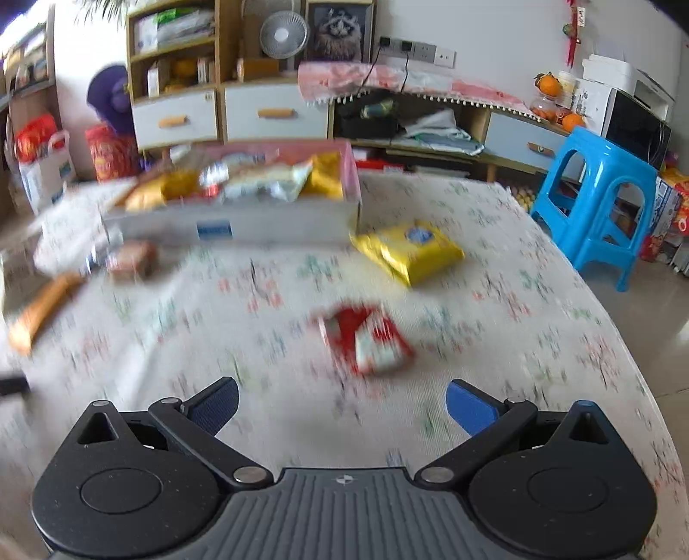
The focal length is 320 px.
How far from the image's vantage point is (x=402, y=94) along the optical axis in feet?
2.945

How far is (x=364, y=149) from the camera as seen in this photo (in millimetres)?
1035

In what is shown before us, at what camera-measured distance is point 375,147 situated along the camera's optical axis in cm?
102.7

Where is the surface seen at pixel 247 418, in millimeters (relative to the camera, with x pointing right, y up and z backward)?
(-53, -60, -158)

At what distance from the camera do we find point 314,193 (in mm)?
259

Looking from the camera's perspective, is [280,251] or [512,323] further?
[280,251]

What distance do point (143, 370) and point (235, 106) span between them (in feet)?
3.420

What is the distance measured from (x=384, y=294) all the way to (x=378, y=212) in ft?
0.444

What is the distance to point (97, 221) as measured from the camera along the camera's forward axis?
1.048 feet

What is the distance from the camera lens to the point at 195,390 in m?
0.166

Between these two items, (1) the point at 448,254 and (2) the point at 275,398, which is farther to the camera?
(1) the point at 448,254

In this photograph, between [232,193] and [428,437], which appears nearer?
[428,437]

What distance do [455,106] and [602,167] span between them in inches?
22.82

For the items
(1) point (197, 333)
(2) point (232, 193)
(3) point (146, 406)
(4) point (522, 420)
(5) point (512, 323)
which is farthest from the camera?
(2) point (232, 193)

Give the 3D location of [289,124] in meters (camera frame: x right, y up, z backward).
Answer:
(-0.192, 0.607, -0.949)

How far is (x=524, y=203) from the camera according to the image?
3.735ft

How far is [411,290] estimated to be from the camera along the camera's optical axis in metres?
0.243

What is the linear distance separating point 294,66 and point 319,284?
1.140 metres

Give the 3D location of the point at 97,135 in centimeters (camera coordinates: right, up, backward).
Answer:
(-106.5, 72.6, -91.5)

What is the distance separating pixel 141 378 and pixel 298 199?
0.175 meters

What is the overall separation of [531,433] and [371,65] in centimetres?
116.9

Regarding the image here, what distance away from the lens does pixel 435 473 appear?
56 millimetres

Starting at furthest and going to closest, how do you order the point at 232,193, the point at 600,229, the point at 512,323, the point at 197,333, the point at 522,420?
the point at 600,229 > the point at 232,193 > the point at 512,323 > the point at 197,333 > the point at 522,420
